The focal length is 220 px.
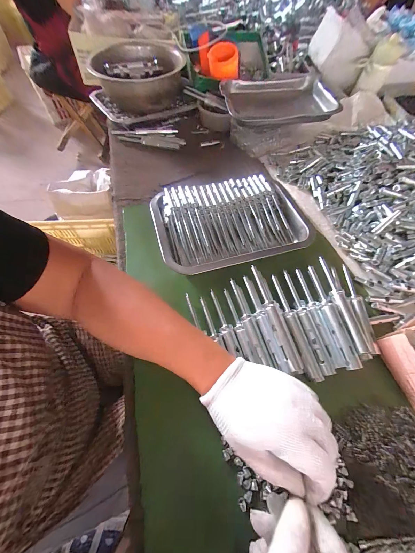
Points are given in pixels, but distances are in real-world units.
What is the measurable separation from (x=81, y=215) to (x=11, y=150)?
109.9 cm

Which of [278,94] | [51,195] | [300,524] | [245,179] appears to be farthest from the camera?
[51,195]

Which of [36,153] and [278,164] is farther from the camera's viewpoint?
[36,153]

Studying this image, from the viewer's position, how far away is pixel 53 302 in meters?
0.25

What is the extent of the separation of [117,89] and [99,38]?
0.19m

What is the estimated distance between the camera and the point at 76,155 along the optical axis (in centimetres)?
133.3

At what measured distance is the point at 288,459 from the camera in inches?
6.94

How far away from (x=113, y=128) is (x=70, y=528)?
74.7 centimetres

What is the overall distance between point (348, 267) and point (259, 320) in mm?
201

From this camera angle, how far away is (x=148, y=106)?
55.8cm

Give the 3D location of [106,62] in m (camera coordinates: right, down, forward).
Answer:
(-0.224, -0.476, 0.489)

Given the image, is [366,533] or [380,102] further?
[380,102]

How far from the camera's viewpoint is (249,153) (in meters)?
0.52

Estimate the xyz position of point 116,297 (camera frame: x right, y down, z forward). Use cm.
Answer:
(-11.1, 2.6, 26.9)

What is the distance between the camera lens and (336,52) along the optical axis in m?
0.59

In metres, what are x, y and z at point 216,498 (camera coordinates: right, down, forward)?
(0.009, 0.234, 0.231)

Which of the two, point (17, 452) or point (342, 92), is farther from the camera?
point (342, 92)

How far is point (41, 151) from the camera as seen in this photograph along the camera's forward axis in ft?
4.53

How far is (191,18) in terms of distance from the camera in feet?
2.66

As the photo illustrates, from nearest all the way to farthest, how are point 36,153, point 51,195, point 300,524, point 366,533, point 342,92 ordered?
point 300,524, point 366,533, point 342,92, point 51,195, point 36,153

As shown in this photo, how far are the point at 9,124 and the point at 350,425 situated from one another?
220.3 centimetres

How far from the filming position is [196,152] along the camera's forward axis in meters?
0.53

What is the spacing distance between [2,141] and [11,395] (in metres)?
1.98
